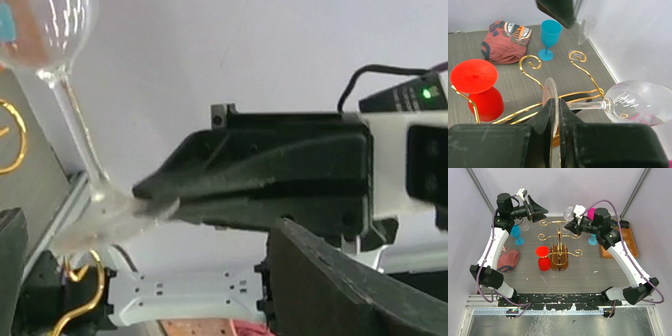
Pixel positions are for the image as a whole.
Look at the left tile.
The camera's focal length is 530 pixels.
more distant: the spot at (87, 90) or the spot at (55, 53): the spot at (87, 90)
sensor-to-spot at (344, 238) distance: 29.2 centimetres
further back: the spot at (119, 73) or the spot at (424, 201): the spot at (119, 73)
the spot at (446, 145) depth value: 27.2 centimetres
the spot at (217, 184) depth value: 26.7 centimetres
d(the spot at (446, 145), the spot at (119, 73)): 65.2 centimetres
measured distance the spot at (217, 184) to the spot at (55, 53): 10.2 centimetres
